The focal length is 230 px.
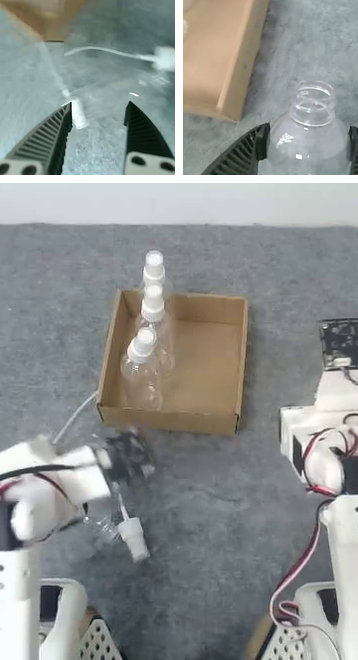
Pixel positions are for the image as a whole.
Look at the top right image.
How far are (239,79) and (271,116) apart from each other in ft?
0.171

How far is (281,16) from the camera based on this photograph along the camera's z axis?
26.6 centimetres

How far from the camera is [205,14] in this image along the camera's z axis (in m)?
0.277

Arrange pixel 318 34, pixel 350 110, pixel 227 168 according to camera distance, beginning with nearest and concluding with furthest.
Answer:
pixel 227 168, pixel 350 110, pixel 318 34

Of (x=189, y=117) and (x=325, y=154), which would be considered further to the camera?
(x=189, y=117)

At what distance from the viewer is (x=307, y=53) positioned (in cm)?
24.8

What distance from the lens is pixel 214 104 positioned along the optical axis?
0.242 metres

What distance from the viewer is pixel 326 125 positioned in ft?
0.398

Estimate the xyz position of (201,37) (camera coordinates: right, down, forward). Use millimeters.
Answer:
(-75, -55, 269)

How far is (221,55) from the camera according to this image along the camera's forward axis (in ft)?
0.850

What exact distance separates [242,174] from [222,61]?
0.178 m

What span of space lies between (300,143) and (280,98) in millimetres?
119

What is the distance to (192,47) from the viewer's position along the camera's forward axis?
26.6 centimetres

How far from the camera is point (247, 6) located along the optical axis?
0.207 m

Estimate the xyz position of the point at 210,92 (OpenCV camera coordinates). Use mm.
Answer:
(-62, 5, 247)

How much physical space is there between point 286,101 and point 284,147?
0.376 ft

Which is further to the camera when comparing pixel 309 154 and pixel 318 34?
pixel 318 34

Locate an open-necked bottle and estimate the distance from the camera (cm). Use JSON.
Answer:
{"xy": [308, 163], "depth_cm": 11.7}
